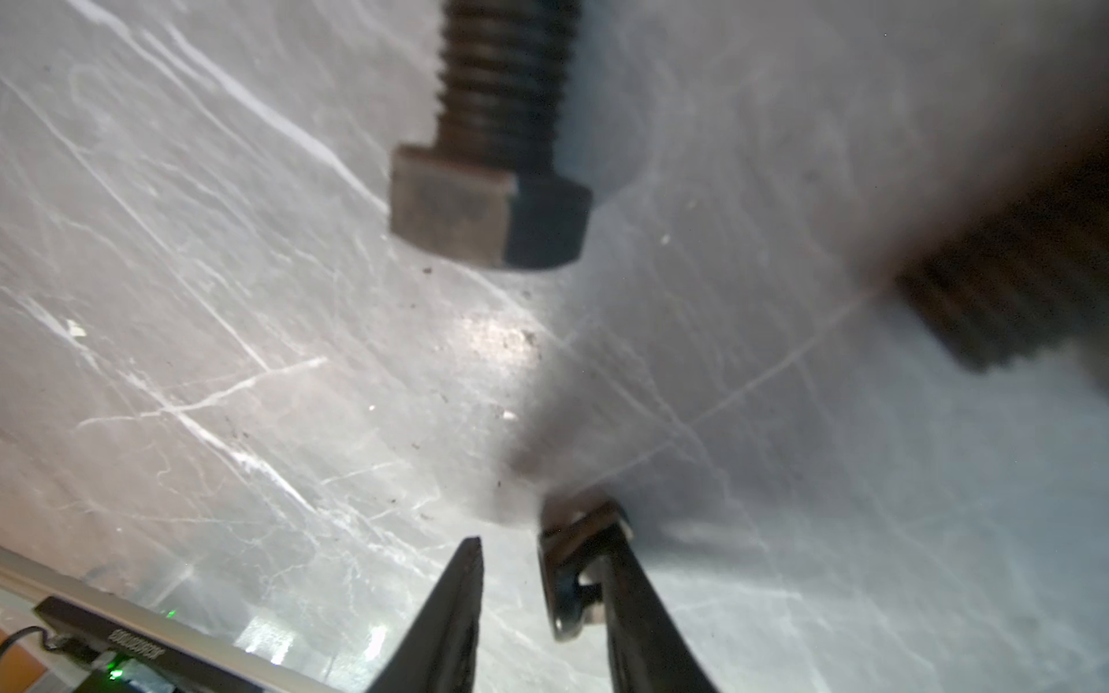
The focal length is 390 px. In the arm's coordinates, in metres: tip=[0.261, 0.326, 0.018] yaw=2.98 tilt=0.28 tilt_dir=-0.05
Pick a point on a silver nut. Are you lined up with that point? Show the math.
Silver nut: pixel (565, 580)
Where the gripper would land: (546, 561)
Gap right in the picture ≈ 0.005 m
Gap up in the picture ≈ -0.001 m
Picture right, in the arm's axes = (cos(yaw), sin(yaw)) = (cos(2.98), sin(2.98)) = (-0.987, 0.161)
Picture up, in the arm's axes = (-sin(yaw), cos(yaw)) = (-0.161, -0.987)
Move = gap right × picture right + gap up × picture up = 0.005 × (-0.987, 0.161) + (-0.001) × (-0.161, -0.987) = (-0.005, 0.002) m
New position = tip + move = (0.261, 0.326) + (-0.005, 0.002) = (0.256, 0.328) m
Length of the move = √((-0.005)² + 0.002²) = 0.005 m
Lined up (within 0.02 m)? 0.005 < 0.02, so yes
